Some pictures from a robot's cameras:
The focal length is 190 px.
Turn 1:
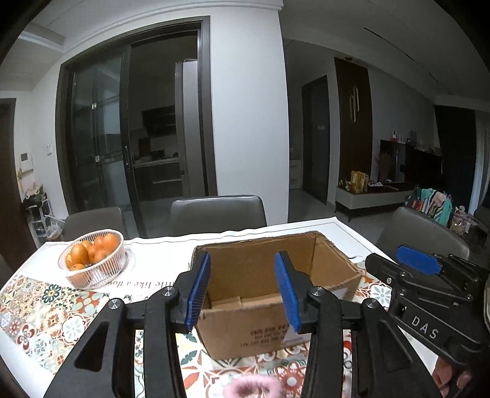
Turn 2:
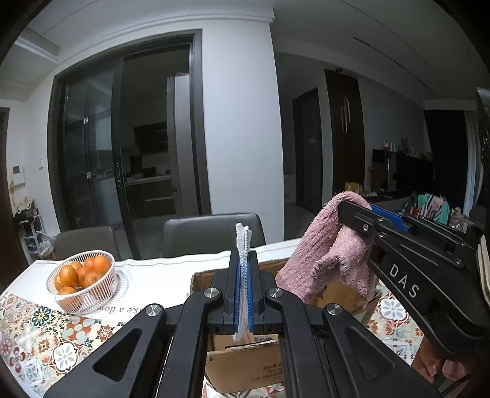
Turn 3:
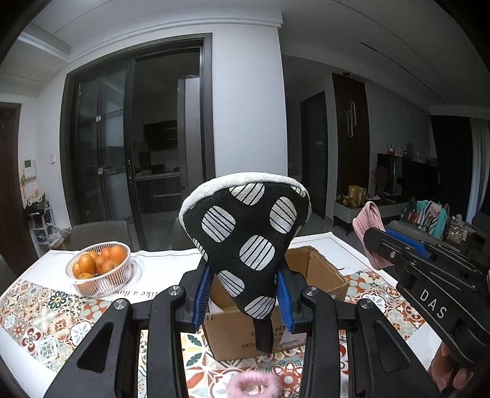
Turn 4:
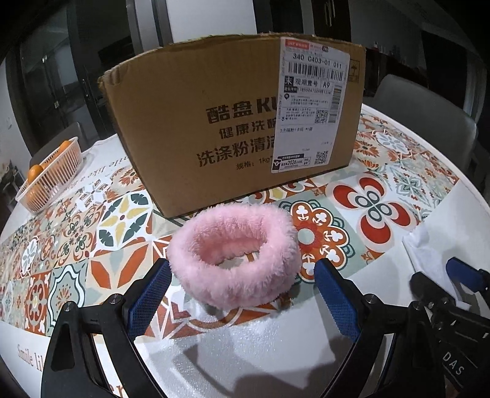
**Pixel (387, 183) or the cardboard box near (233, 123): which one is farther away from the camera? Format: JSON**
{"answer": "pixel (387, 183)"}

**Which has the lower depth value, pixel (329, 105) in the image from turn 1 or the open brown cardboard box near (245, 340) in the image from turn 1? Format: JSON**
{"answer": "open brown cardboard box near (245, 340) in the image from turn 1"}

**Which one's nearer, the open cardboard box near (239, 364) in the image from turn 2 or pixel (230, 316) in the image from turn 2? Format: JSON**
{"answer": "pixel (230, 316) in the image from turn 2"}

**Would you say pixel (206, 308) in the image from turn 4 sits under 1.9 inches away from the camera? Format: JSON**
{"answer": false}

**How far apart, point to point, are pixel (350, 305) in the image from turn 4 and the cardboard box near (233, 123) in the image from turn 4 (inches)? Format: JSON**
{"answer_in": 5.4}

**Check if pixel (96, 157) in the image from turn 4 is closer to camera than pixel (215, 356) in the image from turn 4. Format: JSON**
{"answer": false}

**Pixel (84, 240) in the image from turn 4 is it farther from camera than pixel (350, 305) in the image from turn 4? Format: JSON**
{"answer": true}

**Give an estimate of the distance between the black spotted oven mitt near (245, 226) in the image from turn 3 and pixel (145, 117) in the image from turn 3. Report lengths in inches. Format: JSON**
{"answer_in": 150.1}

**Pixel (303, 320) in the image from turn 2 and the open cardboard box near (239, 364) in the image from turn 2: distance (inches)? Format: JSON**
{"answer_in": 5.8}

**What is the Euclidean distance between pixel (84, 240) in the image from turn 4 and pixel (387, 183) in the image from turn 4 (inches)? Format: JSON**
{"answer_in": 15.4}

